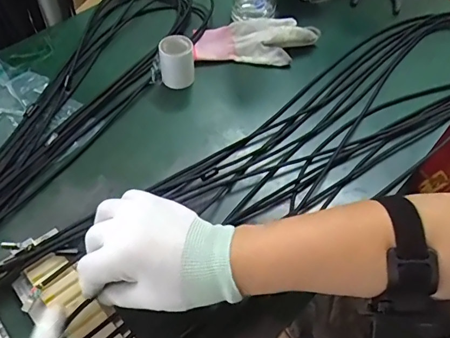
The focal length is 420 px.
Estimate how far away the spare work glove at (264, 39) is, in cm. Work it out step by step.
Opposite edges: (196, 42), (315, 42)
Actual size ~ 16.5 cm
Size in pixels = 315 - 196 = 119 px
Depth = focal length * actual size / size in pixels = 420 * 16.5 / 119 = 58.2 cm
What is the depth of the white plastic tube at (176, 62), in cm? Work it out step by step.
Opposite edges: (175, 34), (177, 89)
Actual size ~ 6.7 cm
Size in pixels = sqrt((177 - 175)**2 + (89 - 34)**2) = 55 px
Depth = focal length * actual size / size in pixels = 420 * 6.7 / 55 = 51.2 cm
